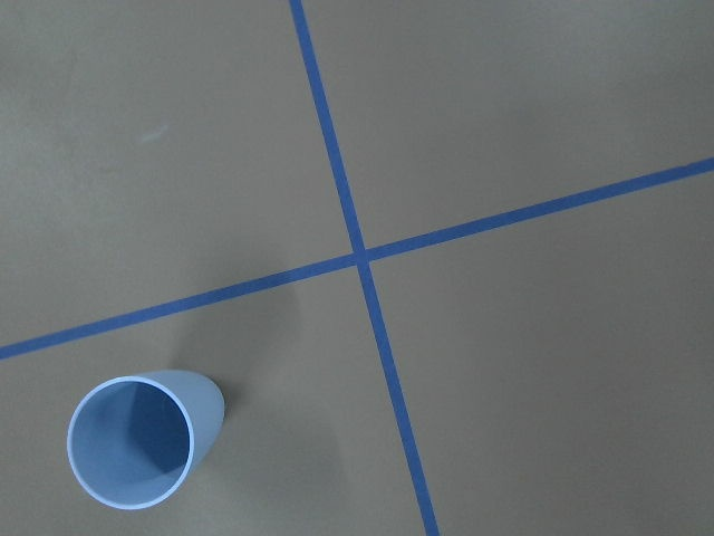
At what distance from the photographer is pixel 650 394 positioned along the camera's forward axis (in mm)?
404

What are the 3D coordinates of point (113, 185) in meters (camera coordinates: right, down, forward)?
(-0.203, -0.071, 0.432)

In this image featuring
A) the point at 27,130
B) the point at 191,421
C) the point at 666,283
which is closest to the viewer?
the point at 191,421

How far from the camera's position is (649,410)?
0.404 metres

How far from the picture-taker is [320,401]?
0.415 meters

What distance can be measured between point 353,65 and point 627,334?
30.8cm

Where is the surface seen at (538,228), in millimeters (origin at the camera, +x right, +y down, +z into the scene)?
(144, -34, 414)

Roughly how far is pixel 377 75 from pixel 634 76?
206 millimetres

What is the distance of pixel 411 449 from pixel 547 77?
1.041 feet

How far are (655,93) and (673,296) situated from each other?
0.163m

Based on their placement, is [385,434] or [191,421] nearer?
[191,421]

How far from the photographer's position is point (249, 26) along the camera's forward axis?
1.419 ft

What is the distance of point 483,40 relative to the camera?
42.3cm

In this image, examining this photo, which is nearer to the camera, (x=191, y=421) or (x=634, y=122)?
(x=191, y=421)

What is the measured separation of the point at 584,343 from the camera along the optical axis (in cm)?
40.8

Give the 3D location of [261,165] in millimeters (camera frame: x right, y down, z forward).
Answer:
(-79, -86, 427)

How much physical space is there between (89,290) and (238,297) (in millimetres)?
124

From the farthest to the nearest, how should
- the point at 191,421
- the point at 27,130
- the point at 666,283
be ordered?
the point at 27,130 > the point at 666,283 > the point at 191,421

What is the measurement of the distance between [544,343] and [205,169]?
12.12 inches

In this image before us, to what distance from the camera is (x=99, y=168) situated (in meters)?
0.433

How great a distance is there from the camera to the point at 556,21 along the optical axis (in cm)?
42.1

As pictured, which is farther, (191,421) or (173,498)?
(173,498)

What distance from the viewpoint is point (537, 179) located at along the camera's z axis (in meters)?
0.416
